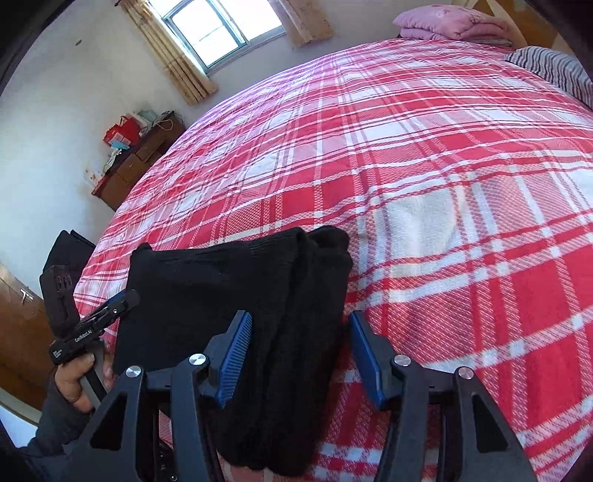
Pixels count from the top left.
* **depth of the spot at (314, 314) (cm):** 12
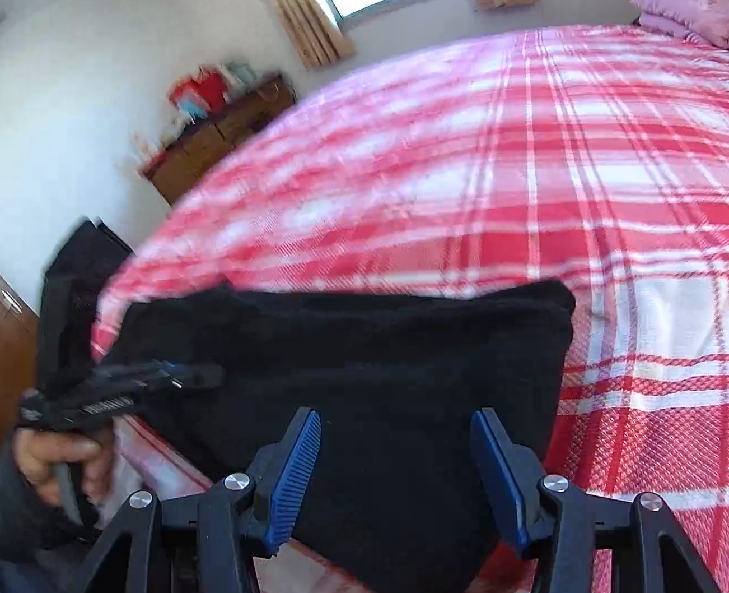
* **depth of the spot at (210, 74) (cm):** 209
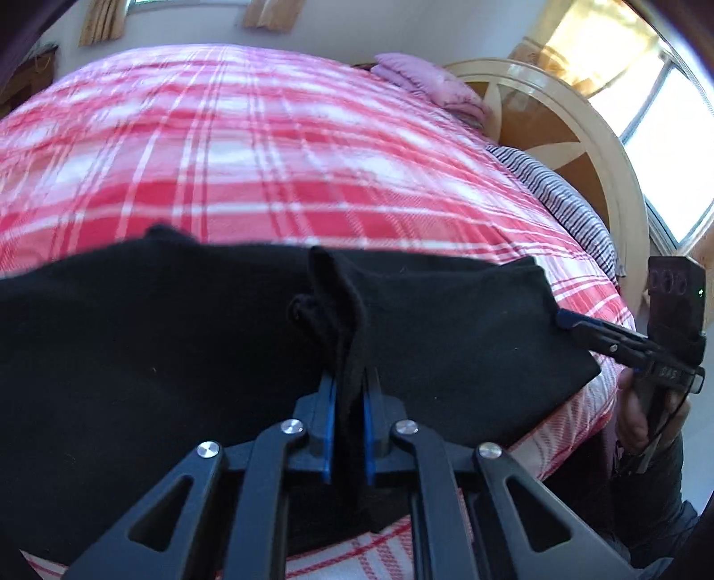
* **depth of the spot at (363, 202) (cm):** 23
